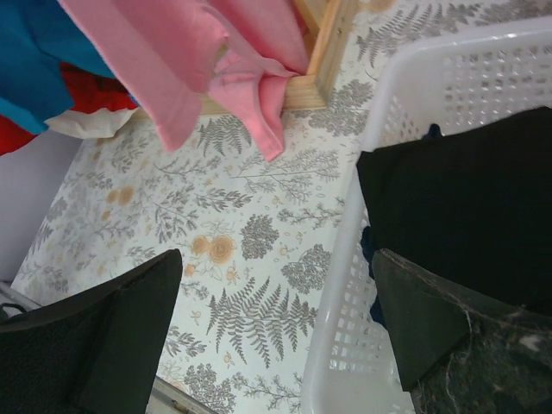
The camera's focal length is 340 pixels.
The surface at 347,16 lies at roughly 489 millimeters from the camera.
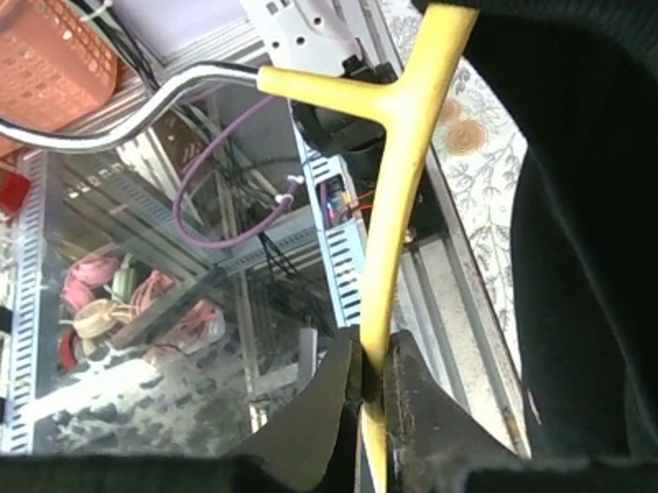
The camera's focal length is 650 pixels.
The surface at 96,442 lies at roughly 625 millimeters from the camera.
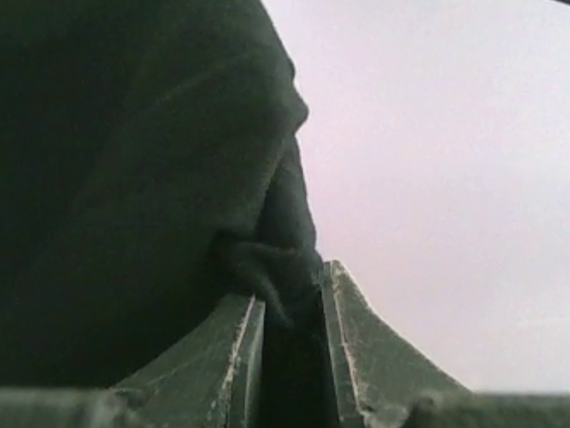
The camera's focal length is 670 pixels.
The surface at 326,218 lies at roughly 834 millimeters from the camera.
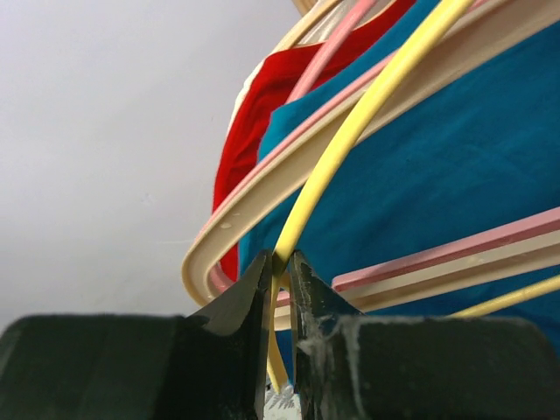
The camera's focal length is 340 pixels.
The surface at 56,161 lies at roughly 496 millimeters from the camera.
